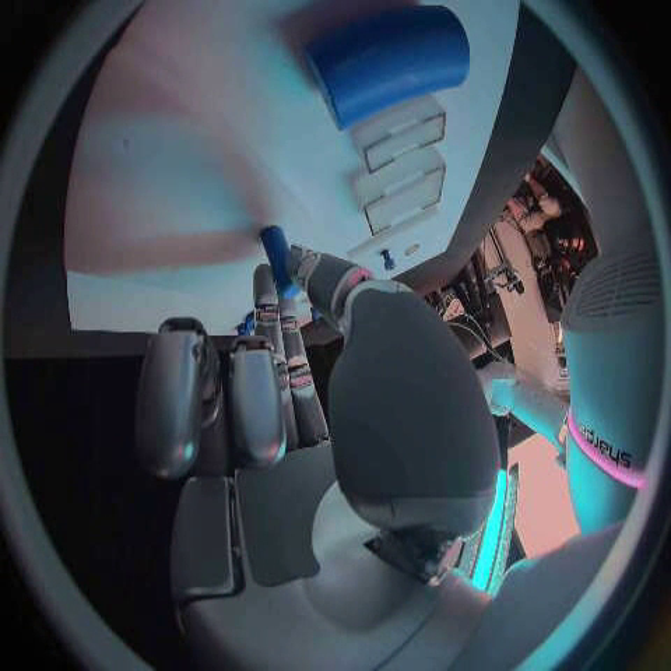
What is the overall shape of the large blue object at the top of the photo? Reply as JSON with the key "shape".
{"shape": "cylinder"}
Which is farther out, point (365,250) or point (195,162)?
Point (365,250).
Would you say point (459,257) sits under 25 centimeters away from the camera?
Nope.
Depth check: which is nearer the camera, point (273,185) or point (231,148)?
Point (231,148).
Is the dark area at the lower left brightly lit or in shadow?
In deep shadow
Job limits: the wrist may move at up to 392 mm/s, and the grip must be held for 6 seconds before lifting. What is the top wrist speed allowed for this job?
392 mm/s
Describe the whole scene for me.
A grey robotic hand with jointed fingers reaches towards a pale work surface and holds a small blue piece at its fingertips. A larger blue object and some clear rectangular pieces lie on the surface. To the right are a white robot arm with glowing pink and cyan lights and a cluttered background.
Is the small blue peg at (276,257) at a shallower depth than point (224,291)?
Yep.
